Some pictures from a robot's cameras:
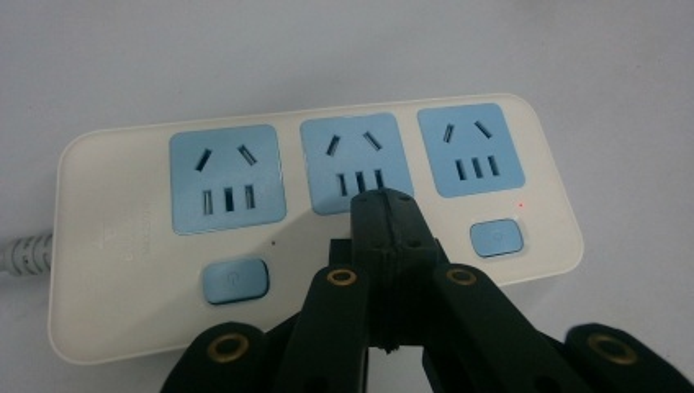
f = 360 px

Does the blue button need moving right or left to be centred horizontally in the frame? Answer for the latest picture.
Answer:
left
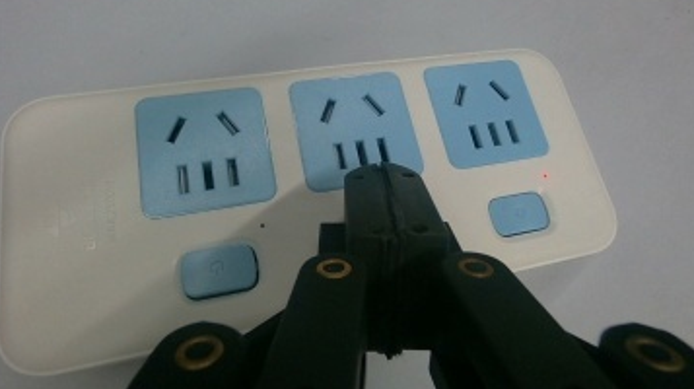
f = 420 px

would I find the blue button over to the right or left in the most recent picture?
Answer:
right
